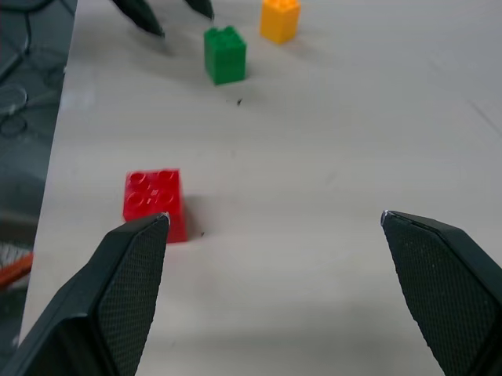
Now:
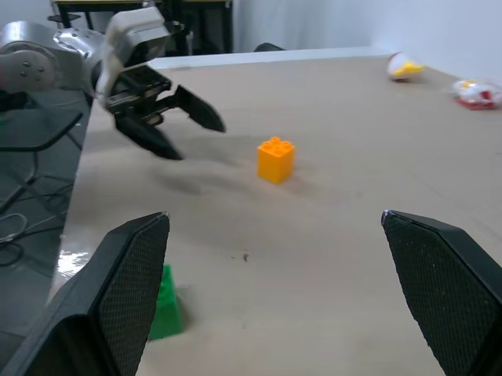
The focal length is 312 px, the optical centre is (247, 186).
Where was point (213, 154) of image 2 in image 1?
[217, 10]
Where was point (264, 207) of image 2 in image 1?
[263, 64]
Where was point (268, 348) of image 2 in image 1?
[250, 170]
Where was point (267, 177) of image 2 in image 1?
[270, 36]
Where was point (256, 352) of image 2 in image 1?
[239, 172]
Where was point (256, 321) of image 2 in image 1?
[242, 151]
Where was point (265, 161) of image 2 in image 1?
[269, 17]
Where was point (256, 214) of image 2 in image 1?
[254, 68]
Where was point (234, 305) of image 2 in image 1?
[224, 138]
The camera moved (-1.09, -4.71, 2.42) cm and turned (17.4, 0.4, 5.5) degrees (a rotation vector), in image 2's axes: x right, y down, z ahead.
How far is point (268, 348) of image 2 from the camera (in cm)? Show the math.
Match in image 1: (250, 170)
Lens distortion: small
Without the rotation = (250, 170) rotated by (-17.4, -0.4, -5.5) degrees = (251, 266)
Parallax in y = 266 - 348 = -82 px
Pixels from centre = 266 - 186 = 80 px
Depth = (focal length · move down - pixels from centre · move ahead) / parallax = (312 · (-4.71) - 80 · 2.42) / (-82) = (-1469.52 - 193.6) / (-82) = -1663.12 / (-82) = 20.3 cm
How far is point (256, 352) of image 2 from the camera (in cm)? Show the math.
Match in image 1: (239, 172)
Lens distortion: small
Without the rotation = (239, 172) rotated by (-17.4, -0.4, -5.5) degrees = (240, 269)
Parallax in y = 269 - 352 = -83 px
Pixels from centre = 269 - 186 = 83 px
Depth = (focal length · move down - pixels from centre · move ahead) / parallax = (312 · (-4.71) - 83 · 2.42) / (-83) = (-1469.52 - 200.86) / (-83) = -1670.38 / (-83) = 20.1 cm
